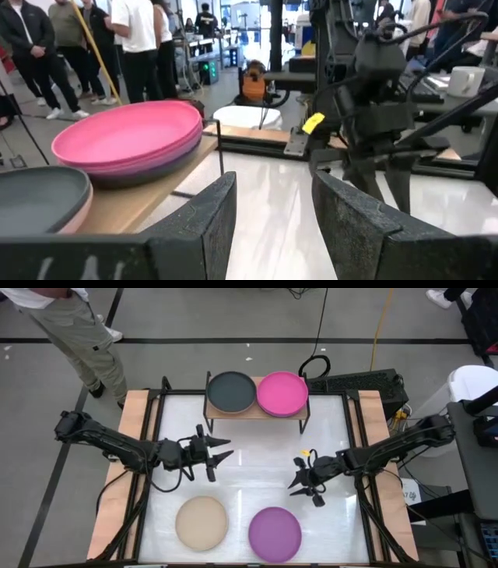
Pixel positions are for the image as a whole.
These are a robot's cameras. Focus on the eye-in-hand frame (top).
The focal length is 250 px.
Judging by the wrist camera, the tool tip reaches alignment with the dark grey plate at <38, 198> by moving down.
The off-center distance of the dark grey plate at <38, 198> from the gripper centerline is 0.244 metres left.
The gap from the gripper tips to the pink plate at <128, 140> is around 0.327 metres.
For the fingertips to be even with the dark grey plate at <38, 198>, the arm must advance 0.139 metres.
